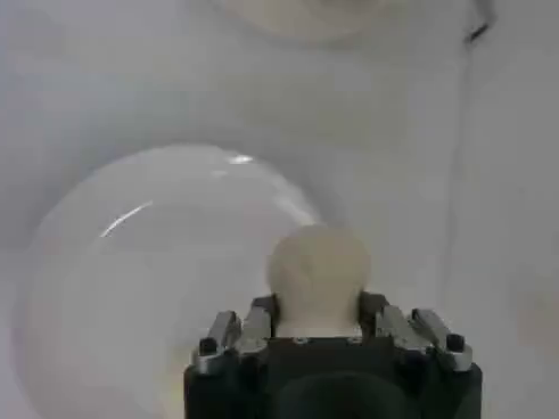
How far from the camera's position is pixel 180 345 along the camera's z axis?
0.352m

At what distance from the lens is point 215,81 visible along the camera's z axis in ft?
1.234

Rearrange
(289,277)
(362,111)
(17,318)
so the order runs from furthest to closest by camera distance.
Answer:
1. (362,111)
2. (17,318)
3. (289,277)

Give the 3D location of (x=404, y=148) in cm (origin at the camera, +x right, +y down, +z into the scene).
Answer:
(14.9, -7.2, 43.3)

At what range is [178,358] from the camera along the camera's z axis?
35.1 cm

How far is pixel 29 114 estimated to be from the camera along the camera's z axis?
0.331m

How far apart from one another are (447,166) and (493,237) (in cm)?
11.1

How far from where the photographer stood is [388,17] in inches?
16.97

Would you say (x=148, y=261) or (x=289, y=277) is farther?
(x=148, y=261)

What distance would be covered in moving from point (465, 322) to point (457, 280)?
0.176 ft

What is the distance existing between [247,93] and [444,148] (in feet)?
0.816

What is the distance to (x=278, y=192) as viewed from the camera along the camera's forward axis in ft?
1.258

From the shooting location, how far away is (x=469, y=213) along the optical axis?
1.491 feet

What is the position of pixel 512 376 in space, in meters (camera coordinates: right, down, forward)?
(0.292, 0.208, 0.439)

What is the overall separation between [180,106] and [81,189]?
0.118 m

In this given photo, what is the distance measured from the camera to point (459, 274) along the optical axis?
1.462 ft

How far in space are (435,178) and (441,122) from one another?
7.1 cm

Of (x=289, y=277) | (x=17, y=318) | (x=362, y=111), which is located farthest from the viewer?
(x=362, y=111)

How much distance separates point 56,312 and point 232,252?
159 mm

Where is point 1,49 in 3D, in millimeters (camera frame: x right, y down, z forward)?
(-236, -136, 329)

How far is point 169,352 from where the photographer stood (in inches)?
13.73

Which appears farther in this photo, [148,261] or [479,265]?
[479,265]
